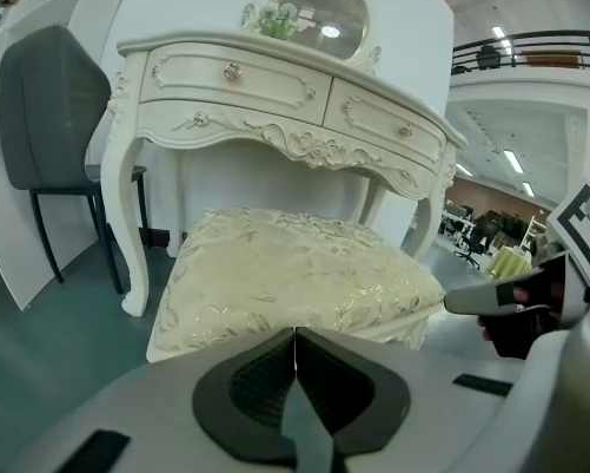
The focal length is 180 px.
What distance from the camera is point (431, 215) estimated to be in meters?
0.503

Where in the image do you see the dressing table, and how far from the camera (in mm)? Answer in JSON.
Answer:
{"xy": [287, 87], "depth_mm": 305}

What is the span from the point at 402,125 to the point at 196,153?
0.734 metres

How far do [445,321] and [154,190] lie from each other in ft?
5.271

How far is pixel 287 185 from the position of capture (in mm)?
807

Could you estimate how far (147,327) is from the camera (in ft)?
1.369

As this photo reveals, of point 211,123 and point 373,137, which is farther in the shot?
point 373,137

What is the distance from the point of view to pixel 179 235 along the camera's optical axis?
0.717 meters

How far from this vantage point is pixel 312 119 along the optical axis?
0.347 metres

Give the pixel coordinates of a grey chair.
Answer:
(41, 111)

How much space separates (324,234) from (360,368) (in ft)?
0.621

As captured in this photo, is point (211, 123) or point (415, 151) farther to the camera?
point (415, 151)

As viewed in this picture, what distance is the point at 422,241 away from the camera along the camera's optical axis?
537 millimetres

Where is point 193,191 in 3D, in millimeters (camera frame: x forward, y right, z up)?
(716, -448, 203)

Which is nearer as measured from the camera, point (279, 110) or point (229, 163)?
point (279, 110)

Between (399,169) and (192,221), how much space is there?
840 millimetres

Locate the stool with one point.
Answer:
(287, 274)

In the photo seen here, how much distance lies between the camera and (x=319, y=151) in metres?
0.367

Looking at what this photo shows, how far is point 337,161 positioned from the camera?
0.389m

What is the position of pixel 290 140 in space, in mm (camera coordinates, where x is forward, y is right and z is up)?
(351, -9, 201)
